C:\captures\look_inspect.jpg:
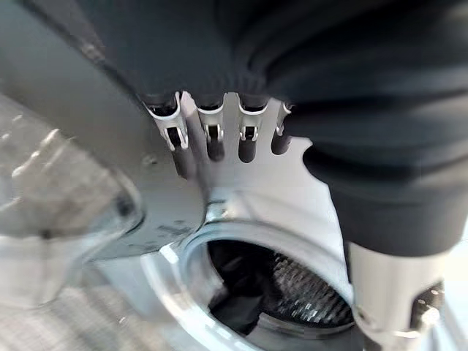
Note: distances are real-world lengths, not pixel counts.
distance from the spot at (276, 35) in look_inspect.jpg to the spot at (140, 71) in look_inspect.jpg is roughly 0.051 m
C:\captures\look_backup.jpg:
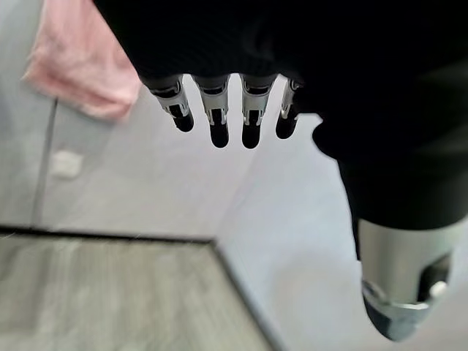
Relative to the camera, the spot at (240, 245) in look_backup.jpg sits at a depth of 1.087 m.
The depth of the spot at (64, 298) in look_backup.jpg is 0.663 m.
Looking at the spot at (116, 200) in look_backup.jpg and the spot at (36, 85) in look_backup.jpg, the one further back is the spot at (116, 200) in look_backup.jpg.
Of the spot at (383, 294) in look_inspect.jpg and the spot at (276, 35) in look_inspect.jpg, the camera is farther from the spot at (383, 294) in look_inspect.jpg.
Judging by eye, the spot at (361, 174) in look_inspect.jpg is 0.069 m from the camera.
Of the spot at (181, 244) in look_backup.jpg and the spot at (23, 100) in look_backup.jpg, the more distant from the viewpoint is the spot at (181, 244) in look_backup.jpg.
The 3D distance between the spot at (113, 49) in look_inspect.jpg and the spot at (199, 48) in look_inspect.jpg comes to 0.029 m.
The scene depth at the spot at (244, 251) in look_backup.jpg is 1.057 m.
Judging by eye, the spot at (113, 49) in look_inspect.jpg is 0.076 m from the camera.
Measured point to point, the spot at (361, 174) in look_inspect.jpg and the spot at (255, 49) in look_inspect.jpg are 0.049 m apart.
